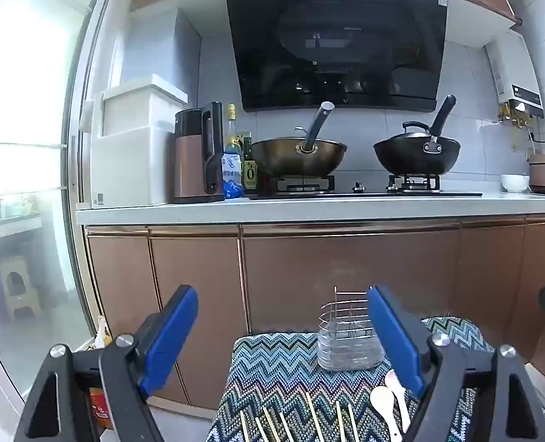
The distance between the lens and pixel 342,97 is 39.7 in.
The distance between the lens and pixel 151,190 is 24.6 in.
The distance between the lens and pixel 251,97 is 40.4 in.
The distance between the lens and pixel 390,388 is 14.7 in.
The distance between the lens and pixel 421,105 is 37.7 in.
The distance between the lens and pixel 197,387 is 28.2 in.
